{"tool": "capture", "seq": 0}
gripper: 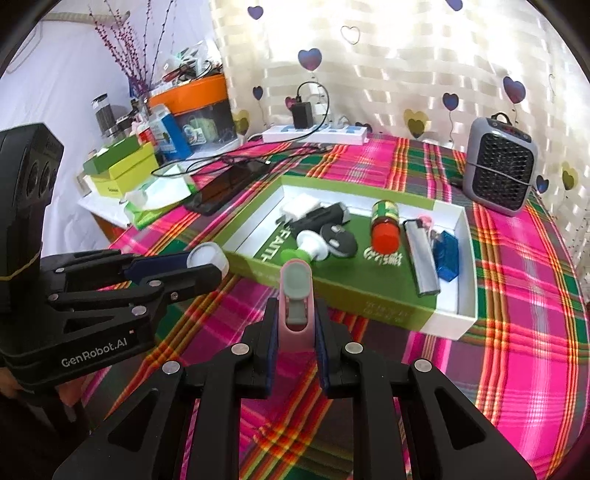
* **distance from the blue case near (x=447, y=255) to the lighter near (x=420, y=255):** 2.9 cm
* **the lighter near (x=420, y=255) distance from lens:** 18.5 cm
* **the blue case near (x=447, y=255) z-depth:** 17.9 cm
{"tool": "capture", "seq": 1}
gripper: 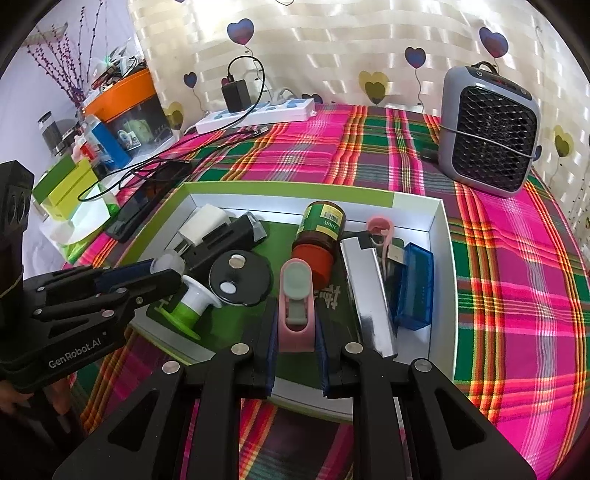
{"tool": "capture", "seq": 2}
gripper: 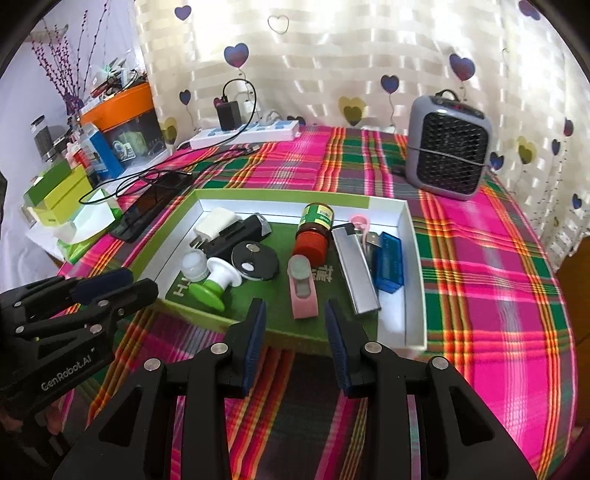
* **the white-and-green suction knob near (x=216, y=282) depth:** 16.5 cm
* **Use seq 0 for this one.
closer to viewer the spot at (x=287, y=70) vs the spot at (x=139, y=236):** The spot at (x=139, y=236)
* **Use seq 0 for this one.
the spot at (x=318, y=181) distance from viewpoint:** 27.4 cm
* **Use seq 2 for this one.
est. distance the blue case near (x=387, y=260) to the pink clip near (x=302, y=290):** 7.4 cm
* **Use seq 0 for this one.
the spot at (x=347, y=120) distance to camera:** 50.4 cm
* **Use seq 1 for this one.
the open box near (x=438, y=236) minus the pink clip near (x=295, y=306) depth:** 2.4 cm
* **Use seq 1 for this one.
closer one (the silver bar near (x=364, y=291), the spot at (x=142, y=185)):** The silver bar near (x=364, y=291)
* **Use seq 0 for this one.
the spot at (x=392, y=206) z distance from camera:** 22.1 cm
